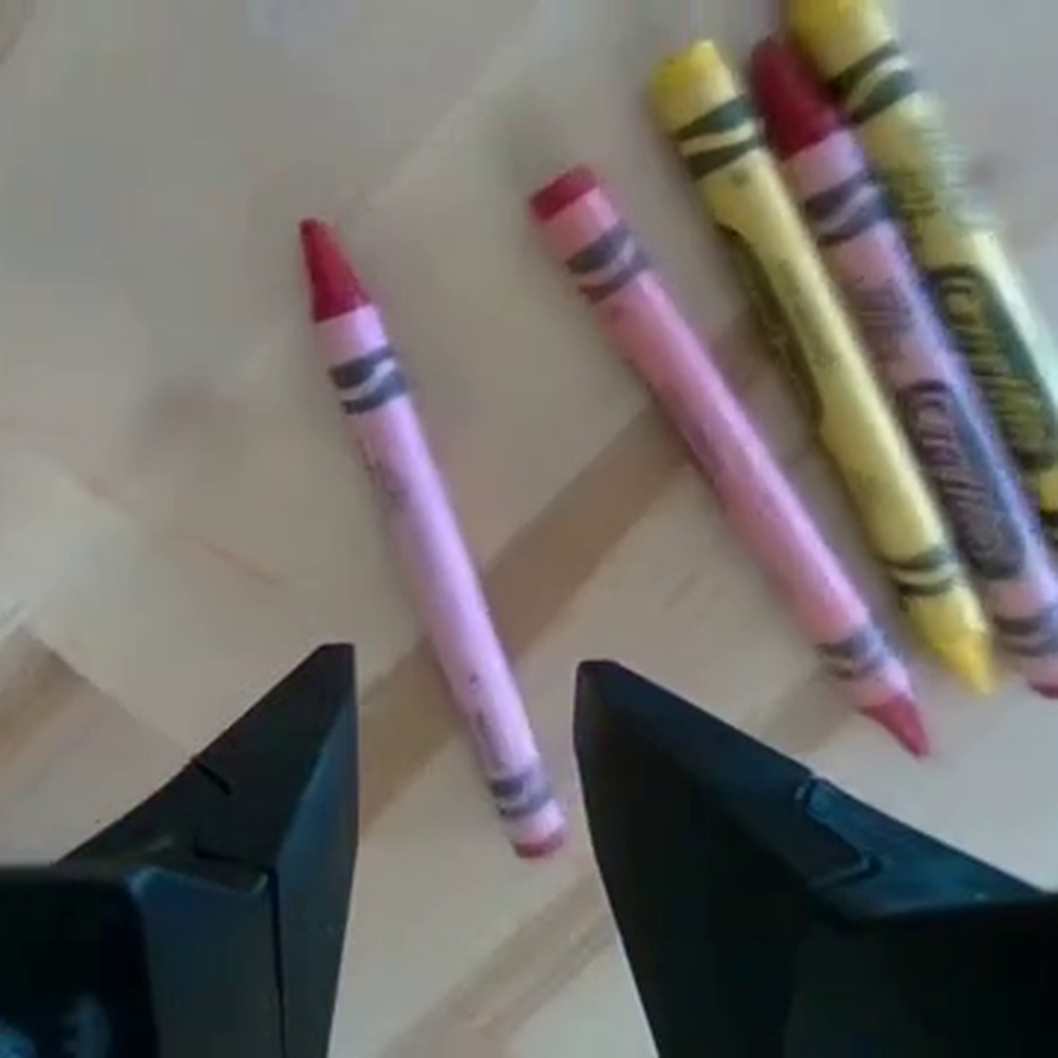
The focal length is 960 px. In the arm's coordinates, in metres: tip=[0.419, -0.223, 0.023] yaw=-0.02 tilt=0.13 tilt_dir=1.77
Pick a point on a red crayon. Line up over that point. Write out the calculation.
Red crayon: pixel (424, 574)
Spot straight below the gripper: (483, 623)
Offset right in the image ≈ -0.008 m
Offset up in the image ≈ 0.007 m
Image right, in the arm's axes = (cos(yaw), sin(yaw)) = (cos(-0.02), sin(-0.02)) = (1.000, -0.020)
Image up, in the arm's axes = (-sin(yaw), cos(yaw)) = (0.020, 1.000)
Move = offset right · image right + offset up · image up = -0.008 · (1.000, -0.020) + 0.007 · (0.020, 1.000) = (-0.008, 0.007) m
Target = tip + move = (0.419, -0.223) + (-0.008, 0.007) = (0.411, -0.216) m
Length of the move = √((-0.008)² + 0.007²) = 0.011 m
Already lined up (within 0.02 m)? 0.011 < 0.02, so yes
